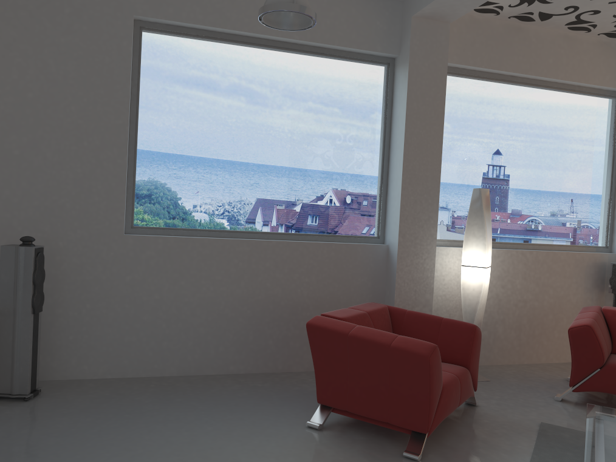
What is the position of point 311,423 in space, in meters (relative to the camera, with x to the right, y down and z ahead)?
(0.02, 1.31, 3.67)

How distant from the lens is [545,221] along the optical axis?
5823 mm

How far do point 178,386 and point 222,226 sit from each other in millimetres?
1404

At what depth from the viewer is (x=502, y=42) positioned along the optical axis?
5.41 m

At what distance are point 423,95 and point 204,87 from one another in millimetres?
1992

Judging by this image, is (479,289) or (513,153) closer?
(479,289)

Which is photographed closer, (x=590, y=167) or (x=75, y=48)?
(x=75, y=48)

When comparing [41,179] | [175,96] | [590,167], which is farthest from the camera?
[590,167]

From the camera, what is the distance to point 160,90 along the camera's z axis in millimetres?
4614

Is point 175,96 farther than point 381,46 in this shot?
No

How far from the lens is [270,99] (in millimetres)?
4892

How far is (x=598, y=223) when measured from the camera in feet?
19.8

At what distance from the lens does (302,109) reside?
4984mm

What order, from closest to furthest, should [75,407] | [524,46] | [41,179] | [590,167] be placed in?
[75,407]
[41,179]
[524,46]
[590,167]

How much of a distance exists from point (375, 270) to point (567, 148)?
2628 mm

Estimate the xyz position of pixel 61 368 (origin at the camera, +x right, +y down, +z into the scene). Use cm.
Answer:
(-200, 112, 437)

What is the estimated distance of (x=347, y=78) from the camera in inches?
201

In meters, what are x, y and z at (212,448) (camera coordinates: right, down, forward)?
(-0.58, 1.32, 3.28)

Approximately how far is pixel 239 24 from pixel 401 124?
170 centimetres

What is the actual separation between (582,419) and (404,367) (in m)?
1.77

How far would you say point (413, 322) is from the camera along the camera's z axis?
4.33 meters

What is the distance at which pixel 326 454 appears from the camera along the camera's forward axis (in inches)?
129

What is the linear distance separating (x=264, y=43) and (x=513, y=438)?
12.3 feet
